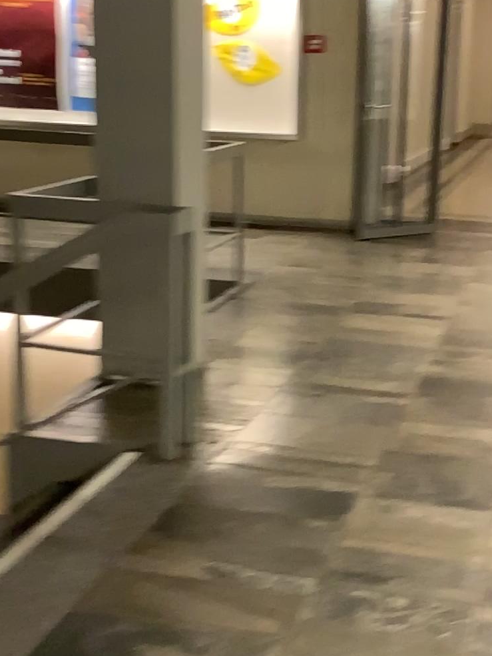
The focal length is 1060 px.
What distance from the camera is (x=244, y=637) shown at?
2708 millimetres

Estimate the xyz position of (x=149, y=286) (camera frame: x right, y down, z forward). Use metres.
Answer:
(-0.35, -0.15, 3.91)

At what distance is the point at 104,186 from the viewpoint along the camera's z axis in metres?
4.46

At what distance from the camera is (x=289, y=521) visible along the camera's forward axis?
3372 mm

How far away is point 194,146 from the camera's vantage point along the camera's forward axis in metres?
4.60

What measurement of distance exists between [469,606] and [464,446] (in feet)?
4.00

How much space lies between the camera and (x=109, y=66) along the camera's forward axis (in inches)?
174

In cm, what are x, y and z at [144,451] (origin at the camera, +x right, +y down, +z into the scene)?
(-36, 44, 384)

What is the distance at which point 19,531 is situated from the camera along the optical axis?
3.66 metres

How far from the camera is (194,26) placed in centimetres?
453

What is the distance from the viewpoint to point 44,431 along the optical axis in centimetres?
409

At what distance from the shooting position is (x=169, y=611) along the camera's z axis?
283 cm

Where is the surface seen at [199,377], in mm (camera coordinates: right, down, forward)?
(-204, 216, 4741)
